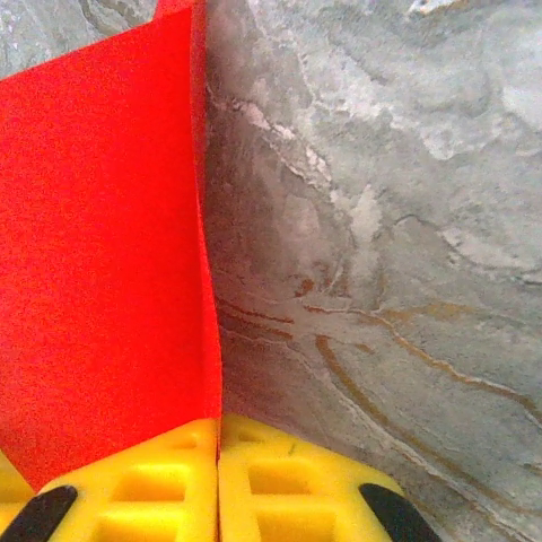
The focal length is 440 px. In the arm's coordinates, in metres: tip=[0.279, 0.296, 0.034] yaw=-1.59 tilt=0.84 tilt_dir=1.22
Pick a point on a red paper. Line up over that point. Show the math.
Red paper: at (27, 239)
Where the gripper would land: (271, 409)
Error right in the picture ≈ -0.029 m
Error up in the picture ≈ 0.042 m
Picture right, in the arm's axes = (cos(yaw), sin(yaw)) = (cos(-1.59), sin(-1.59)) = (-0.019, -1.000)
Picture up, in the arm's axes = (-sin(yaw), cos(yaw)) = (1.000, -0.019)
Move = error right * picture right + error up * picture up = -0.029 * (-0.019, -1.000) + 0.042 * (1.000, -0.019) = (0.043, 0.028) m
Goal = tip + move = (0.279, 0.296) + (0.043, 0.028) = (0.322, 0.324) m
Length of the move = sqrt(0.043^2 + 0.028^2) = 0.051 m
Already lined up (within 0.02 m)? 0.051 >= 0.02, so no
